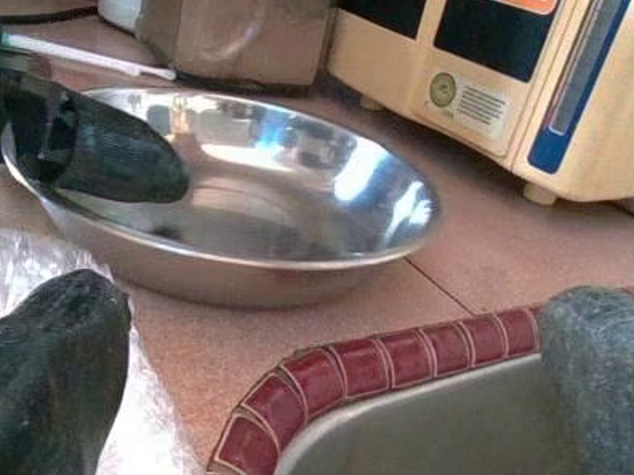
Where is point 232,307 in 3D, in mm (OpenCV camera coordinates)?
(-29, 24, 213)

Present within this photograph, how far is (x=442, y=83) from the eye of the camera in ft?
1.239

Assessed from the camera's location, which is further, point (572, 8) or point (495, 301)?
point (572, 8)

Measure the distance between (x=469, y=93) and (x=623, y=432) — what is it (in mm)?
310

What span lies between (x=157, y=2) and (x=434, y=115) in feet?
0.672

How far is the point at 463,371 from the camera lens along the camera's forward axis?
0.229 meters

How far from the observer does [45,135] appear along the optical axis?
0.617 ft

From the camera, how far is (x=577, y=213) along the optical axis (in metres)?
0.380

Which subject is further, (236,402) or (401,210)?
(401,210)

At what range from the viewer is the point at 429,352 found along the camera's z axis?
0.222 metres

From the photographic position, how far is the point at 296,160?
0.304 meters

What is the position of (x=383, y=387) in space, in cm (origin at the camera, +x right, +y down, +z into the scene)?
(2.1, 4.9, 20.7)

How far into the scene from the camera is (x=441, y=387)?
0.222m

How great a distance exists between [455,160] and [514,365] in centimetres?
20.0

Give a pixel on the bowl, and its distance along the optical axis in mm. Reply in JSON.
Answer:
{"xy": [264, 186], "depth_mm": 298}

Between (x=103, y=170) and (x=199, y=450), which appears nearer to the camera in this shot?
(x=199, y=450)

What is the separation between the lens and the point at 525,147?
34.0 centimetres

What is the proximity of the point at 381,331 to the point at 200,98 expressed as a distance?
146mm
